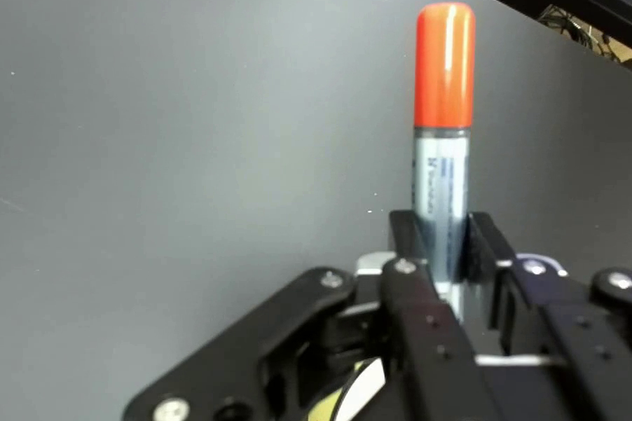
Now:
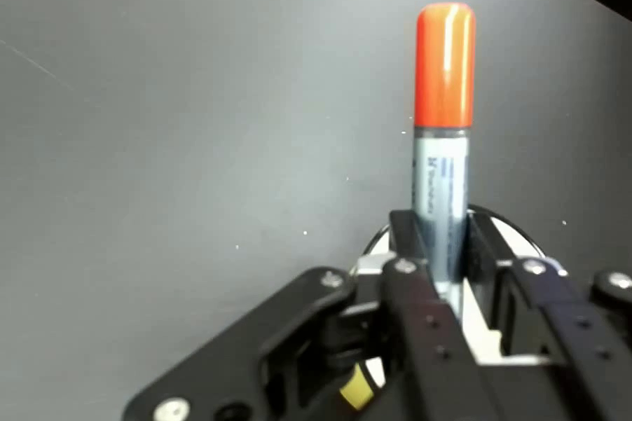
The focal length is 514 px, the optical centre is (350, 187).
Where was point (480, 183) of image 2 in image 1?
hidden
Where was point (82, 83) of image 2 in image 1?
[50, 211]
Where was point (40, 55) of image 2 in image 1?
[4, 187]
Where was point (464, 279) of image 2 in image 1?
moved
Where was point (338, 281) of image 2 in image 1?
on the gripper
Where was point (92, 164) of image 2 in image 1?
[72, 295]
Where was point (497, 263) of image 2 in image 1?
on the gripper
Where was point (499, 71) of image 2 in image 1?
hidden
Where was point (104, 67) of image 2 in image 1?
[69, 189]
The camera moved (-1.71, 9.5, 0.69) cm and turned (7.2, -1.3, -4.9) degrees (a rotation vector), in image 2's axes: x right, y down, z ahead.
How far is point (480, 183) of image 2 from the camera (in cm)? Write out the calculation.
In image 1: hidden, so can't triangulate
Depth ≈ 33.1 cm
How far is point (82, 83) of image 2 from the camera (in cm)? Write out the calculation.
In image 1: (50, 211)
Lens distortion: small
Without the rotation = (50, 211) rotated by (-7.2, 1.3, 4.9) degrees = (59, 250)
Shift in y = 250 − 83 = 167 px
Pixels from centre = 250 − 187 = 63 px
Depth = (focal length × move down − pixels from centre × move ahead) ÷ shift = (514 × 9.5 − 63 × 0.69) ÷ 167 = (4883 − 43.47) ÷ 167 = 4839.53 ÷ 167 = 29.0 cm
